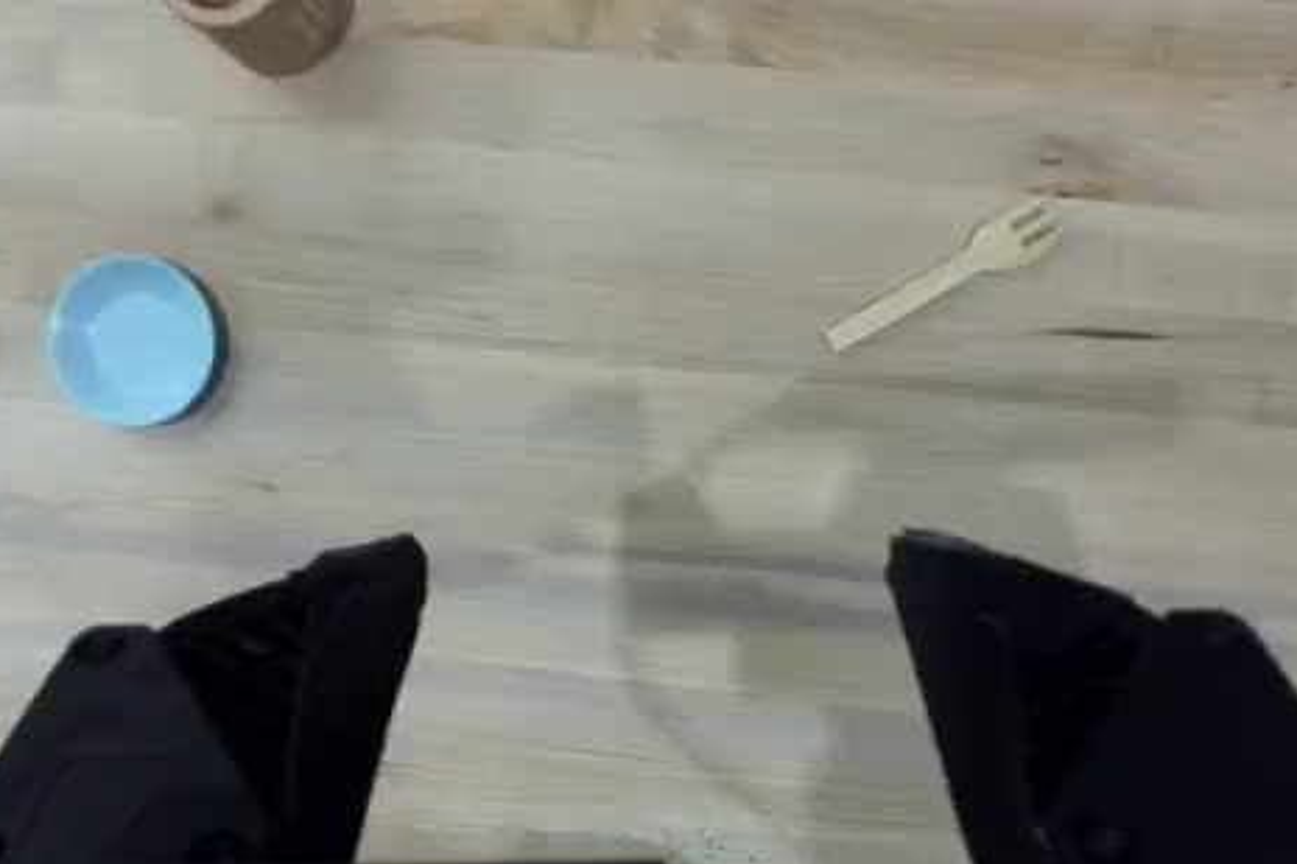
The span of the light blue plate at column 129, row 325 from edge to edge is 8.1 cm.
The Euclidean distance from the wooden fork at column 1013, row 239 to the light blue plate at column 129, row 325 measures 40.5 cm.
